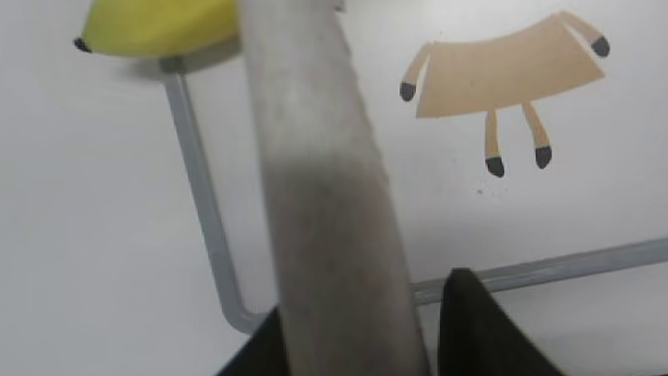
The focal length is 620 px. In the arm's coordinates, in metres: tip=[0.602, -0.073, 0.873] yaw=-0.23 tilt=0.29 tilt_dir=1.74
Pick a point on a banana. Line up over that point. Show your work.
Banana: at (167, 1)
Spot straight below the gripper: (385, 329)
Gap right in the picture ≈ -0.069 m
Gap up in the picture ≈ 0.073 m
Picture right, in the arm's axes = (cos(yaw), sin(yaw)) = (cos(-0.23), sin(-0.23)) = (0.974, -0.228)
Picture up, in the arm's axes = (-sin(yaw), cos(yaw)) = (0.228, 0.974)
Move = gap right × picture right + gap up × picture up = -0.069 × (0.974, -0.228) + 0.073 × (0.228, 0.974) = (-0.051, 0.087) m
Target = tip + move = (0.602, -0.073) + (-0.051, 0.087) = (0.551, 0.014) m
Distance to move = √((-0.051)² + 0.087²) = 0.101 m
Lined up to begin with (within 0.02 m)? 0.101 ≥ 0.02, so no
